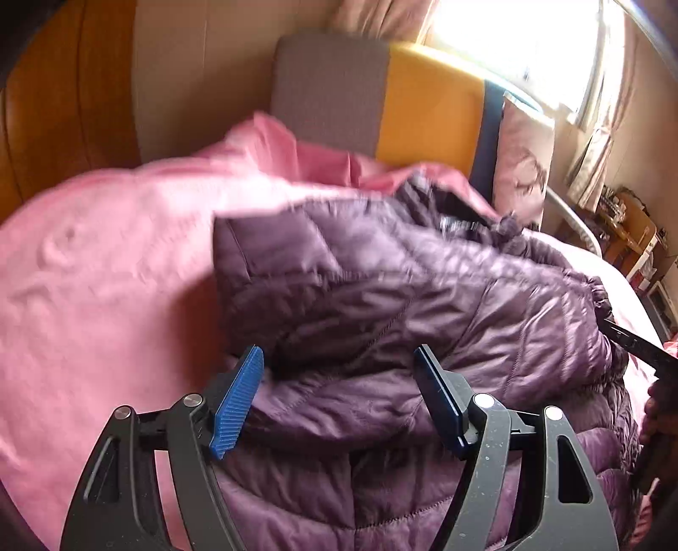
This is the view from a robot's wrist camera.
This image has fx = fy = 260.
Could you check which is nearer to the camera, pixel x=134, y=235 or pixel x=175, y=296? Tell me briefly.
For pixel x=134, y=235 versus pixel x=175, y=296, closer to the camera is pixel x=175, y=296.
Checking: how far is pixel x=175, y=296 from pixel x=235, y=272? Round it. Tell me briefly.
The real-world distance between pixel x=175, y=296 and pixel x=235, y=272 is approximately 8 cm.
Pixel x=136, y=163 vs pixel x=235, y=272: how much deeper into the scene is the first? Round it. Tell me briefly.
Measured from the camera, pixel x=136, y=163 sits behind pixel x=235, y=272 by 79 cm.
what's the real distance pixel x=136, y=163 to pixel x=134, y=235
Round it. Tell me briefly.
From pixel x=136, y=163 to pixel x=134, y=235 it is 123 cm.
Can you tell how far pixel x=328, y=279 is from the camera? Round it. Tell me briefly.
From the viewpoint of this photo, pixel x=328, y=279 is 15 cm away.
